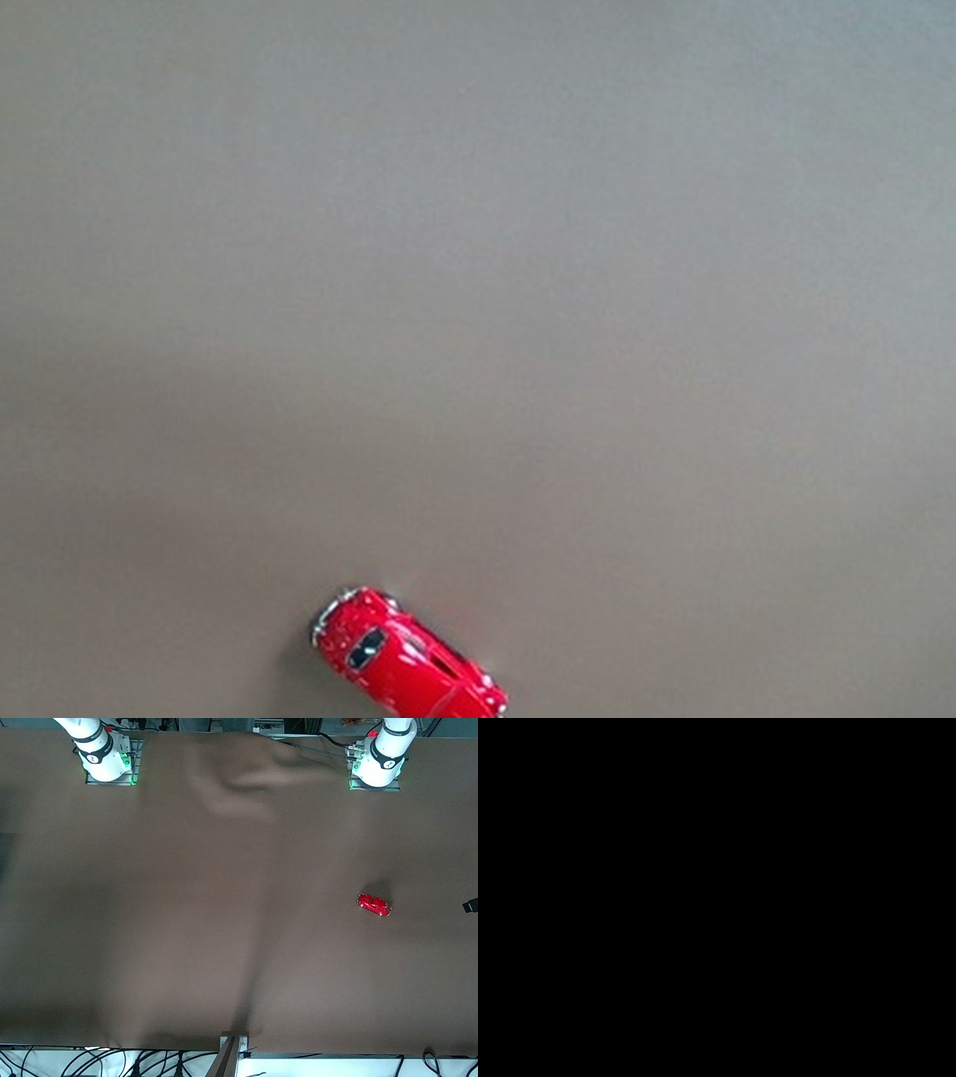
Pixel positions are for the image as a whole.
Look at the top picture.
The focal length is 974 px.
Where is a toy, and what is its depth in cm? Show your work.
Position in the image: (409, 672)
Opposite edges: (380, 704), (434, 634)
Span in pixels = √((434 - 380)² + (704 - 634)²) = 88 px
Real span ≈ 4.5 cm
Depth = focal length · real span / span in pixels = 974 · 4.5 / 88 = 49.8 cm
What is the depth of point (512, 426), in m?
0.500
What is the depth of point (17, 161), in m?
0.456
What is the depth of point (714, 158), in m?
0.481
